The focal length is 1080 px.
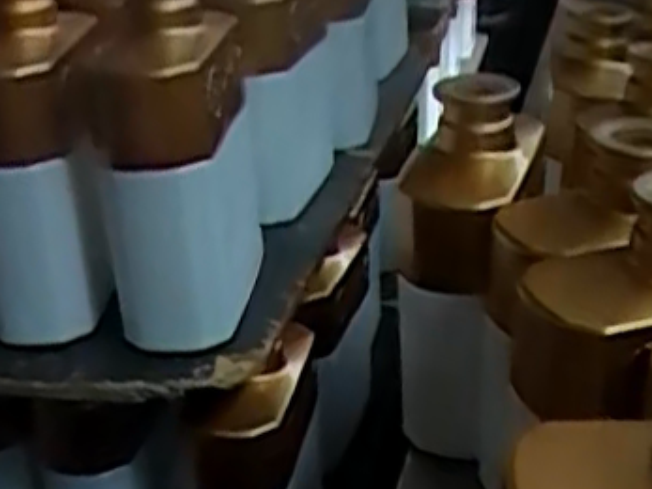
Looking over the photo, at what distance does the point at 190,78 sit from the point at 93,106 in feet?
0.155

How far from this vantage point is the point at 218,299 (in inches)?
19.75

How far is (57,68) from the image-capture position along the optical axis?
0.473 metres

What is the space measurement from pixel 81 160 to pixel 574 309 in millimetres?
230

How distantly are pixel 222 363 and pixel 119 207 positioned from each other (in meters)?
0.083

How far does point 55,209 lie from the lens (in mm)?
480

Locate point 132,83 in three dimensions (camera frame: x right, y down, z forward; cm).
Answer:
(-8.4, -7.0, 47.0)

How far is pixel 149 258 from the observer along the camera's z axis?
47.7 centimetres

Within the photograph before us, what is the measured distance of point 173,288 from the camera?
48.3 cm

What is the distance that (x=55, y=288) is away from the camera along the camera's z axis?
0.498m

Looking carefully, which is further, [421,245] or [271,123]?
[271,123]

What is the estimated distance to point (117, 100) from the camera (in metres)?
0.471

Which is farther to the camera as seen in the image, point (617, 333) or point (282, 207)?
point (282, 207)

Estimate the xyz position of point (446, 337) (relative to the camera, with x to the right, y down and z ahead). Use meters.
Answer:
(0.053, 0.041, 0.473)

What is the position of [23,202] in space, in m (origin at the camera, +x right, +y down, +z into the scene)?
(-0.134, -0.019, 0.479)

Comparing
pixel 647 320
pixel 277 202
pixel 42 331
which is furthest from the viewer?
pixel 277 202

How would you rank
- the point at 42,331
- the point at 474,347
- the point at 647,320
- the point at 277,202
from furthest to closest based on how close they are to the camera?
the point at 277,202 > the point at 42,331 > the point at 474,347 > the point at 647,320

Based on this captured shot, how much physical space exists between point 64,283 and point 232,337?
0.081m

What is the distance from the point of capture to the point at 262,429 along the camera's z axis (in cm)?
51.7

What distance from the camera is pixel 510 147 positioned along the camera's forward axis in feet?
1.468

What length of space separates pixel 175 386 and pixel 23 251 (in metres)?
0.094

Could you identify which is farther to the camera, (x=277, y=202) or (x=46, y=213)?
(x=277, y=202)

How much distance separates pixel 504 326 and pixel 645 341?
0.089 meters
